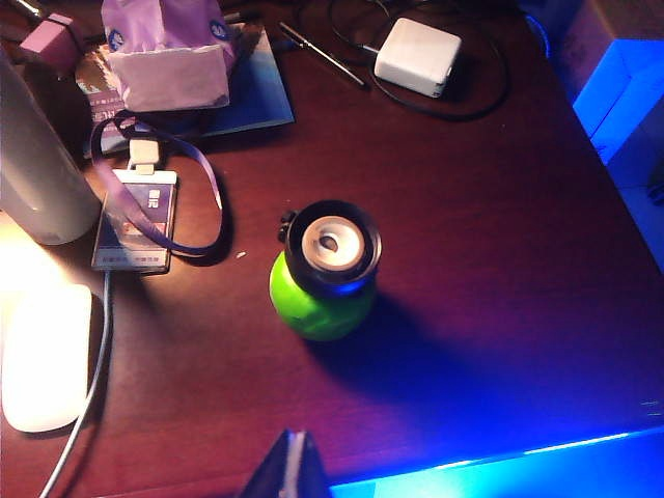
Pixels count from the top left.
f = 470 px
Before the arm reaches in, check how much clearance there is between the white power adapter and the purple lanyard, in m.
0.211 m
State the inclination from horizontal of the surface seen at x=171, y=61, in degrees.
86°
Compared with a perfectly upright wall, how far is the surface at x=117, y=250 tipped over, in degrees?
86°
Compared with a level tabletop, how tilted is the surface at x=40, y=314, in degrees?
6°
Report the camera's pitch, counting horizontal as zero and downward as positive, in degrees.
60°
